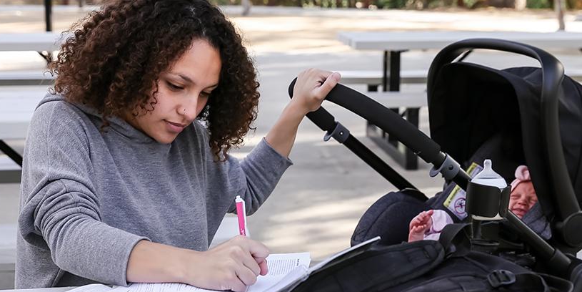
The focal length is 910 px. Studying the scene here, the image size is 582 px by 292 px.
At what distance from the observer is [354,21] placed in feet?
49.3

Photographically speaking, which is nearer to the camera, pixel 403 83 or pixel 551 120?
pixel 551 120

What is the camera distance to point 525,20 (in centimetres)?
1506

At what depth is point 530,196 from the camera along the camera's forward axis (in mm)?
2184

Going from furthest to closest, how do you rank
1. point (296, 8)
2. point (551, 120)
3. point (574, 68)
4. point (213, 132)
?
point (296, 8) > point (574, 68) > point (213, 132) > point (551, 120)

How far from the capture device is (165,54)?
68.0 inches

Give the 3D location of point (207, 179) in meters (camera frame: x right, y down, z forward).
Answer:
(-0.19, 0.07, 2.04)

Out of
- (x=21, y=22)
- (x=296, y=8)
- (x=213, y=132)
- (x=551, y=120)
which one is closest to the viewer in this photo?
(x=551, y=120)

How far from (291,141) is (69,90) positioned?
0.56 m

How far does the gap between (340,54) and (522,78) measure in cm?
852

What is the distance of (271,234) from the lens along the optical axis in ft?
13.6

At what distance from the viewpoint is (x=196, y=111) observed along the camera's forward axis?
1787 millimetres

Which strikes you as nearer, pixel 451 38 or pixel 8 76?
pixel 451 38

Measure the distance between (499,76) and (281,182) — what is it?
3.15m

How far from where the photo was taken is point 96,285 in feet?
5.14

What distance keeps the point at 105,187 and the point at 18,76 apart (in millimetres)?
5816

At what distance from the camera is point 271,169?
213cm

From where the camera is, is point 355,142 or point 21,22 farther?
point 21,22

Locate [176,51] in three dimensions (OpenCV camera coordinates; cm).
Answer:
(-22, -18, 174)

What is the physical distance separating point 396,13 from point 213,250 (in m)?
15.5

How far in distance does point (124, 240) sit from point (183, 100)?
336 millimetres

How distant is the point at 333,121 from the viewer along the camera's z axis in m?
2.03

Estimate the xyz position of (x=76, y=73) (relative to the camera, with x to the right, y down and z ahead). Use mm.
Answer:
(-412, -139, 1765)
